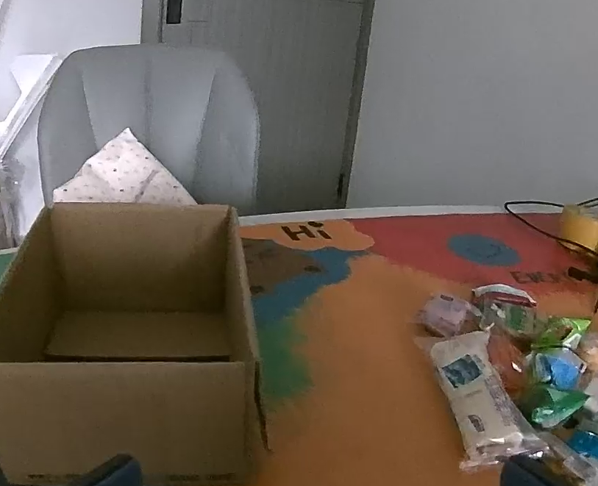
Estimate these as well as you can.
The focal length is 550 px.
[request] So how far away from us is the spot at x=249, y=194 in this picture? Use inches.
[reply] Around 45.9 inches.
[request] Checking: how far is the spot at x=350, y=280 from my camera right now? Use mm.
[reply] That's 563 millimetres.
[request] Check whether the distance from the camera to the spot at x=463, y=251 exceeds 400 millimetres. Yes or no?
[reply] Yes
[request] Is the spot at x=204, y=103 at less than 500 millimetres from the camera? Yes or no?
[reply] No
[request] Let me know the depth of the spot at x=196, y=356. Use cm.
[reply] Around 40.6 centimetres.
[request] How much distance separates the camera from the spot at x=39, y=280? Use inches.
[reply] 15.0 inches, roughly.
